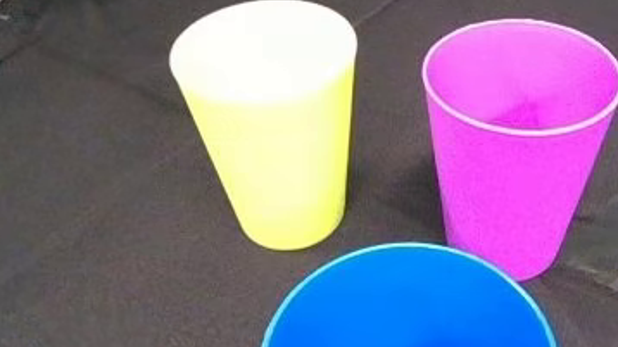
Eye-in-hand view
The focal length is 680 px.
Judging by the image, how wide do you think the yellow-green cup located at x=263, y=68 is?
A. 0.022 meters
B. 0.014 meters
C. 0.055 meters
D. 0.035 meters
C. 0.055 meters

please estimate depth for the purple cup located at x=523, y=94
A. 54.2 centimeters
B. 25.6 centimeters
B. 25.6 centimeters

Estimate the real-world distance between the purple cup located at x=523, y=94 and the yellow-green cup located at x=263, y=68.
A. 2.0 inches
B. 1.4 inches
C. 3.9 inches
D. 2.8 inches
C. 3.9 inches

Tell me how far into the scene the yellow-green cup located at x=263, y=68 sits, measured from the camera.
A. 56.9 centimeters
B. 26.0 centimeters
B. 26.0 centimeters

